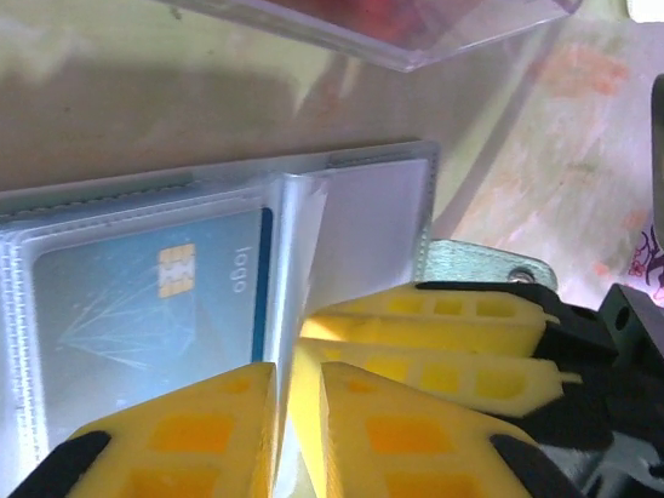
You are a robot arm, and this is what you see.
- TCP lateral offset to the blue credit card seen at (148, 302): Left by 3.1 cm
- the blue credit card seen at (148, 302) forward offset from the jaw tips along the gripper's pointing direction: 0.6 cm
